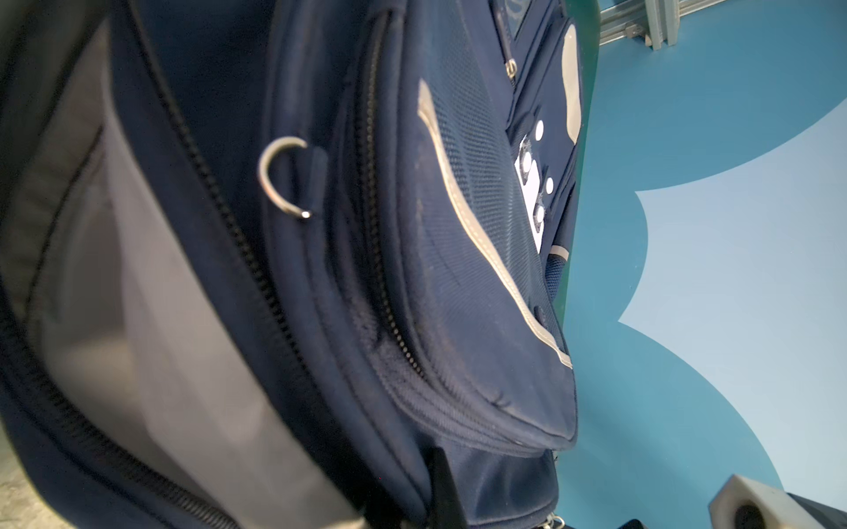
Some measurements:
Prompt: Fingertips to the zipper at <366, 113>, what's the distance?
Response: 3.5 inches.

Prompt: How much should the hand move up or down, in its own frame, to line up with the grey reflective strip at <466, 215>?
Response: You'd move 2.4 inches up.

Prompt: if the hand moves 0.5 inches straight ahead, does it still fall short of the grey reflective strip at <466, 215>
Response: yep

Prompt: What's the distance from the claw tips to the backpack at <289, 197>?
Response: About 3.1 inches straight-line.

